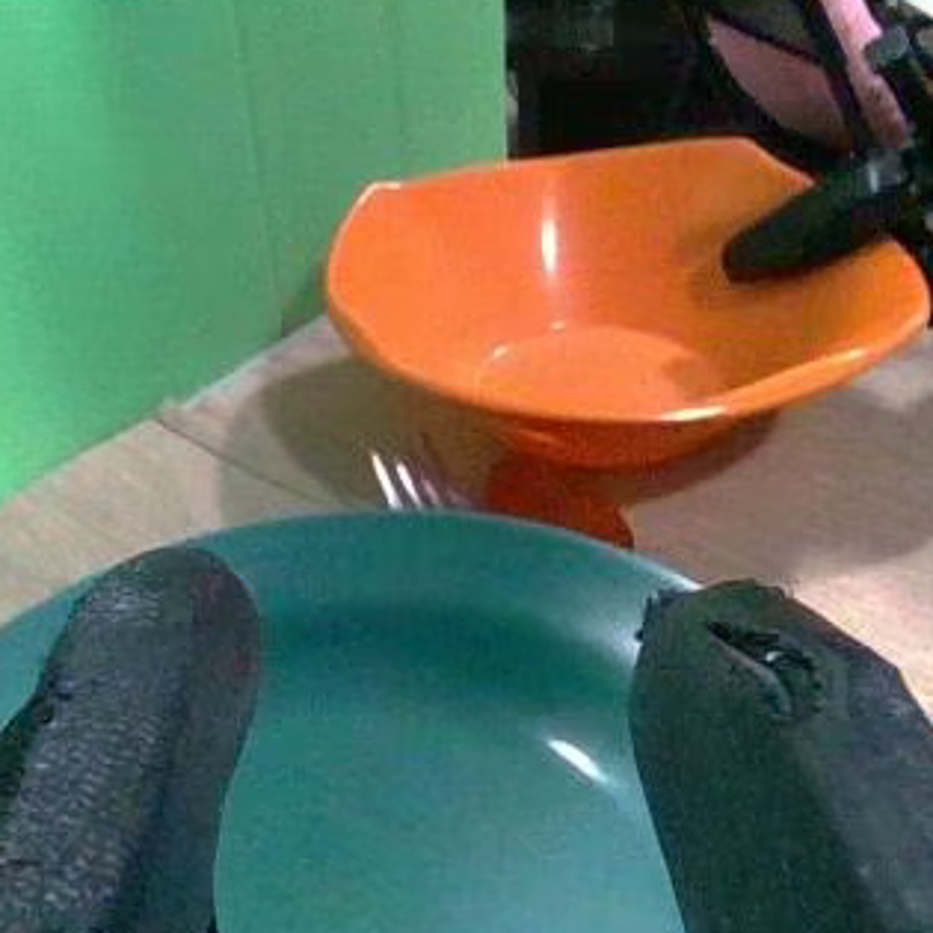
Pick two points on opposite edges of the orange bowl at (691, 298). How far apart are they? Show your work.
Real span ≈ 18.2 cm
Opposite edges: (350, 340), (917, 271)
Span in the image = √((917 − 350)² + (340 − 271)²) = 571 px
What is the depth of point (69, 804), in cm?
6.5
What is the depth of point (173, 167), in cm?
41.9
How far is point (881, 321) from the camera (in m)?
0.367
